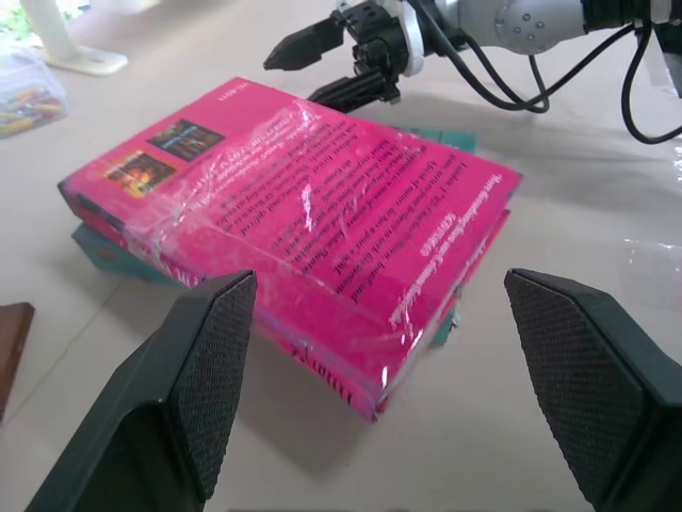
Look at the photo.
1. Determine whether the point at [114, 171] is located at a distance greater than 500 mm from the camera.
No.
2. Determine whether the point at [597, 476] is located at a distance greater than 200 mm from the camera.
No.
3. Determine whether the point at [375, 450] is located at a distance greater than 110 mm from the camera.
Yes.
4. Determine whether the point at [434, 33] is located at a distance greater than 600 mm from the camera.
No.
5. Determine whether the point at [411, 157] is located at a distance greater than 500 mm from the camera.
No.
6. Determine whether the point at [269, 324] is located at a distance greater than 70 mm from the camera.
Yes.
